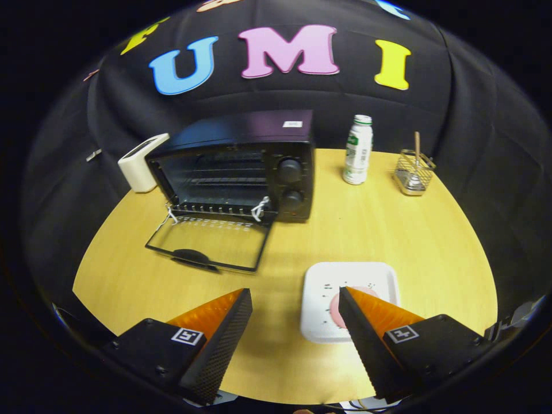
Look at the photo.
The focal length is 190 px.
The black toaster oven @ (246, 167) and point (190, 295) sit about 362 millimeters from each other.
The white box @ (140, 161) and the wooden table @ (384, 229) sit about 711 millimeters from each other.
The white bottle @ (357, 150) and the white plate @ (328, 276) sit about 327 millimeters from each other.
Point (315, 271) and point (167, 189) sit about 370 millimeters from each other.
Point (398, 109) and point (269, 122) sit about 651 millimeters from each other.
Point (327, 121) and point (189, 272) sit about 740 millimeters from each other.
